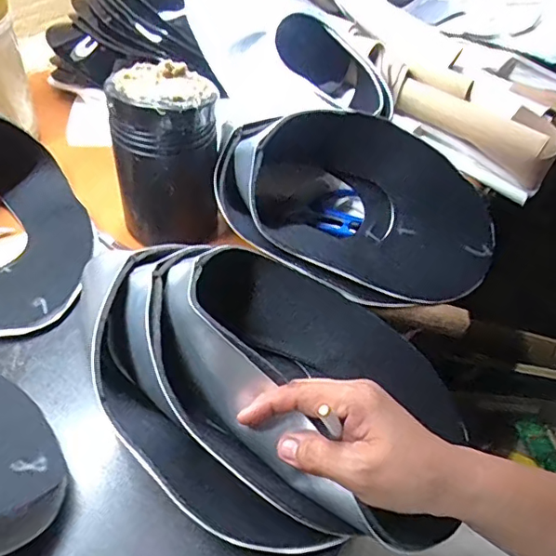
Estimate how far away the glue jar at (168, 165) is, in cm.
50.1
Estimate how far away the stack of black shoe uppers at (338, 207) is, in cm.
48.9
